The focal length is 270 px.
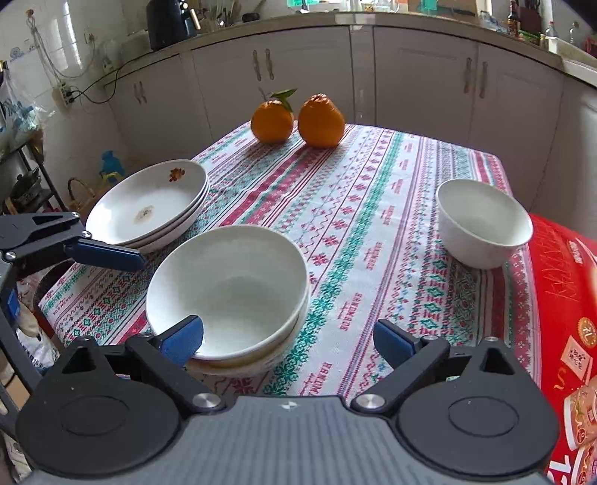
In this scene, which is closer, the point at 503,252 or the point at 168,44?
the point at 503,252

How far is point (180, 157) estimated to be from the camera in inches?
60.35

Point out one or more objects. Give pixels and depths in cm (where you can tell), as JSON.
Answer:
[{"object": "red box", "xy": [560, 298]}, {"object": "small white bowl", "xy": [483, 223], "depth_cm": 25.7}]

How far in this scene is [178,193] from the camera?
369 millimetres

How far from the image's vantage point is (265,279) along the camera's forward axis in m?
0.193

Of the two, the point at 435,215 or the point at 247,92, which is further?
the point at 247,92

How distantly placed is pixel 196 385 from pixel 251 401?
0.059 feet

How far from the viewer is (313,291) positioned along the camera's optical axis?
0.813 feet

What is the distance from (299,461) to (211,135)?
4.973 feet

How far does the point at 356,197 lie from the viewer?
13.47 inches

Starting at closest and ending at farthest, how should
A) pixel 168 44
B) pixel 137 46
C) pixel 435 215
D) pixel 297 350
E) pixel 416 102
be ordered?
pixel 297 350 → pixel 435 215 → pixel 416 102 → pixel 168 44 → pixel 137 46

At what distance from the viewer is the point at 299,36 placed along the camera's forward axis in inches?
32.19

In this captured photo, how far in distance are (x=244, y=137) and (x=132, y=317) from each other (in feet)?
1.390

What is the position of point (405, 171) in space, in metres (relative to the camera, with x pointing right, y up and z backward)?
(0.174, 0.127, -0.379)

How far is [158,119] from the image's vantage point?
1.364 meters

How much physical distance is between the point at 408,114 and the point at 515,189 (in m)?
0.560

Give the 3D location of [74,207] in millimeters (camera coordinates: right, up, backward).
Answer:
(-1114, 254, -1108)

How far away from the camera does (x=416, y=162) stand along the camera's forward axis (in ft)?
1.305
